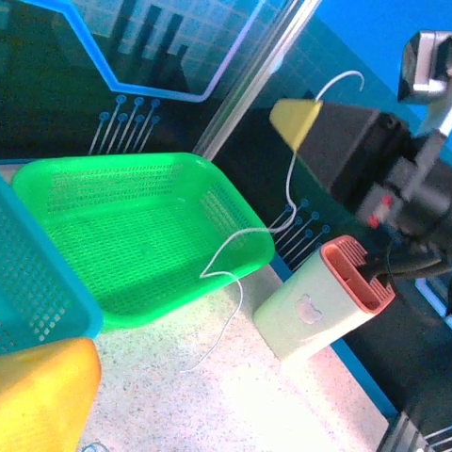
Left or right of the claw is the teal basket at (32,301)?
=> left
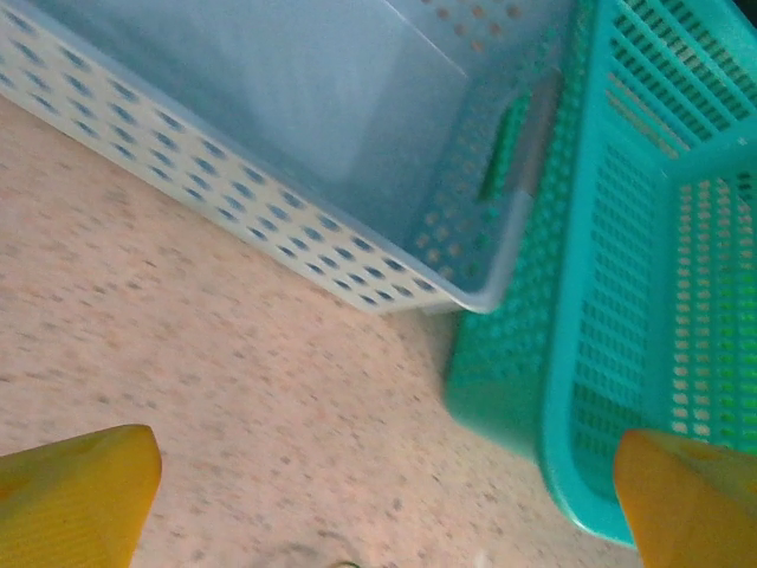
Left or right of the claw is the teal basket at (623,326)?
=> right
